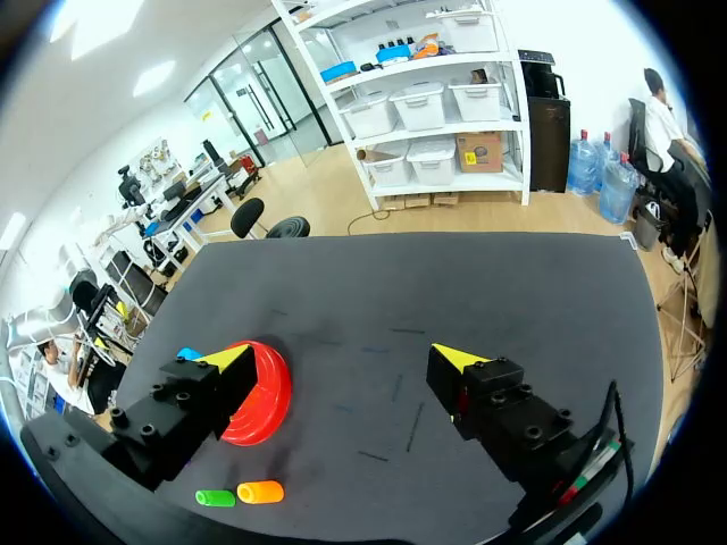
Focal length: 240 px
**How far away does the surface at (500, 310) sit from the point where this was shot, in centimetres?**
25.2 cm.

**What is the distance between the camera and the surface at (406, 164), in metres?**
1.422 m.

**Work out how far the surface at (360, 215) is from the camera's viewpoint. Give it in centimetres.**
183.5 cm.

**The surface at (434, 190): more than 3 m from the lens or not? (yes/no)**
No.

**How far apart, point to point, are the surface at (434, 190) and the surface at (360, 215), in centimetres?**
63.5 cm.

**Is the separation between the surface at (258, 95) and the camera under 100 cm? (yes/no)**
No.

